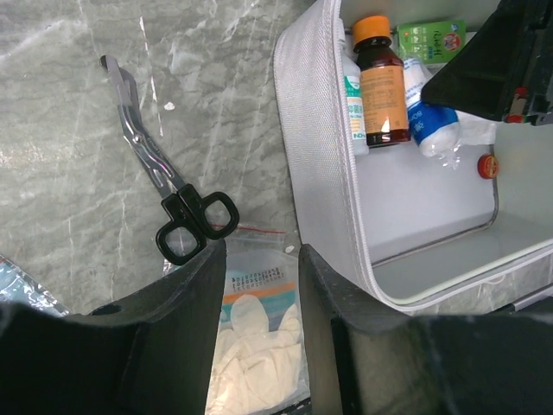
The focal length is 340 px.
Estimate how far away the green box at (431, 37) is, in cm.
28.2
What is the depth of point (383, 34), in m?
0.259
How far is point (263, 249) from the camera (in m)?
0.269
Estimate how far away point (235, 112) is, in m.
0.257
